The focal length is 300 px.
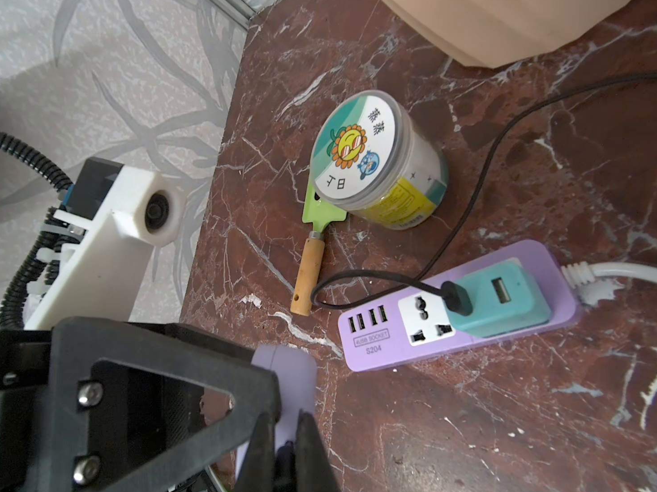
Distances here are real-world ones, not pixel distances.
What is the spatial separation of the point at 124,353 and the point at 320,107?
0.376 m

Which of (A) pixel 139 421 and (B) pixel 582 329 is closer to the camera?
(A) pixel 139 421

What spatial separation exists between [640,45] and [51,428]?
1.154ft

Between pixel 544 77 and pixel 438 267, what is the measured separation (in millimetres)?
148

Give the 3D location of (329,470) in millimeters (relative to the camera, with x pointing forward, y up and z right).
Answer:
(69, -48, 0)

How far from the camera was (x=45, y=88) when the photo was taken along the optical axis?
411 mm

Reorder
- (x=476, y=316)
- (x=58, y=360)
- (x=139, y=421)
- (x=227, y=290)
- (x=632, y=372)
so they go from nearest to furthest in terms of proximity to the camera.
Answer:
1. (x=58, y=360)
2. (x=139, y=421)
3. (x=476, y=316)
4. (x=632, y=372)
5. (x=227, y=290)

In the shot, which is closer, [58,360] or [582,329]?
[58,360]

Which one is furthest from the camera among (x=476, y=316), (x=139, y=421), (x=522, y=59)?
(x=522, y=59)

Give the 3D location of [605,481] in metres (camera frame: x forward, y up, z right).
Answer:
(0.190, -0.122, 0.150)

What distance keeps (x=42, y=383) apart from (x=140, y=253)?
0.225 ft

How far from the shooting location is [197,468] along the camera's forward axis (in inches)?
3.49

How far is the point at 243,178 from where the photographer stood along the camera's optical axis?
1.613 ft

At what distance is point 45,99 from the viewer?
16.24 inches

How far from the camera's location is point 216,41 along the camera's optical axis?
0.597 meters

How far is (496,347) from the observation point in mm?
233

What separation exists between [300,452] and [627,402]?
0.684ft

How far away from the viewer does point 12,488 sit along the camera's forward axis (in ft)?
0.254

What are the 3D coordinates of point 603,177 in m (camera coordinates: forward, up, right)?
(0.219, 0.039, 0.168)

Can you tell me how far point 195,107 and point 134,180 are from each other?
1.772 feet

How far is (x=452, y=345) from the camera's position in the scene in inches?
8.71

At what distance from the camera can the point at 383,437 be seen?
10.56 inches

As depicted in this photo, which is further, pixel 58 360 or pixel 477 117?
pixel 477 117
